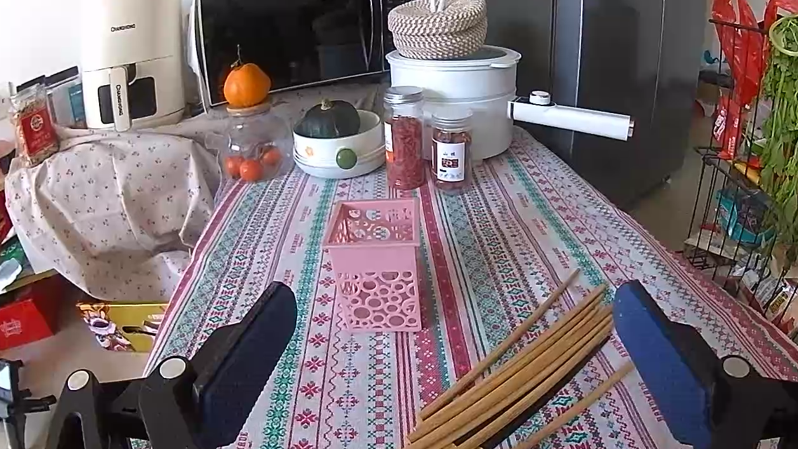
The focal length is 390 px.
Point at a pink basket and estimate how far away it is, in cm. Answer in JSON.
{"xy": [388, 256], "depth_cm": 29.5}
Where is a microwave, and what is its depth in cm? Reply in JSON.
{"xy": [303, 18], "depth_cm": 66.2}
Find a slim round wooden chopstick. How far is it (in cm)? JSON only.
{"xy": [522, 328], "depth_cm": 32.7}
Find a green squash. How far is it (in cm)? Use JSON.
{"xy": [331, 119], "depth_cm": 59.9}
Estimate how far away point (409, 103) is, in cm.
54.2
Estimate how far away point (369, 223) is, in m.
0.353
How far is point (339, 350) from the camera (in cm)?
30.7
